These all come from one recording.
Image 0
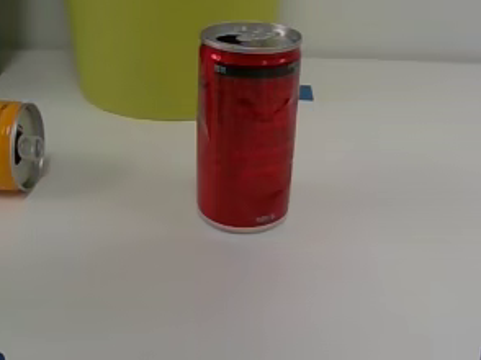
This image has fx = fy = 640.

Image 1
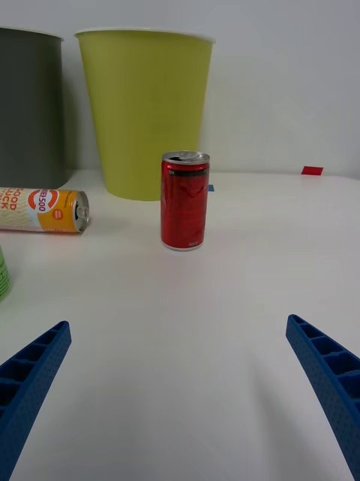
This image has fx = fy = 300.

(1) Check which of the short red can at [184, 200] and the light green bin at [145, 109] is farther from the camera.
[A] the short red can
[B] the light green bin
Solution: [B] the light green bin
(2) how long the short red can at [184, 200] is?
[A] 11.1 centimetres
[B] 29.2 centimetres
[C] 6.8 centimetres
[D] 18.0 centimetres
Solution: [A] 11.1 centimetres
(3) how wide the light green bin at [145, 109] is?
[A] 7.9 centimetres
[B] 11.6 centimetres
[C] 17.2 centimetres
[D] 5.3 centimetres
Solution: [C] 17.2 centimetres
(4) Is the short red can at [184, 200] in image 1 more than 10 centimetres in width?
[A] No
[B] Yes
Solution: [A] No
